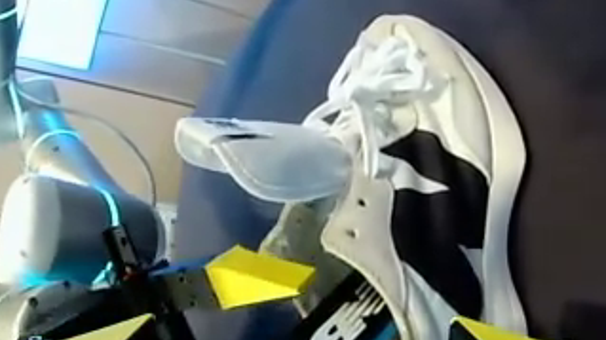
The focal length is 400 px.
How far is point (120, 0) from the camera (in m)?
2.192
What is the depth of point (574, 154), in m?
0.174
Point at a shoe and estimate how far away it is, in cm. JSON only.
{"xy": [432, 185], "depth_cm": 17.6}
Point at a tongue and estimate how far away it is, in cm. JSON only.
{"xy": [261, 154], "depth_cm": 14.8}
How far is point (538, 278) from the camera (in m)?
0.179
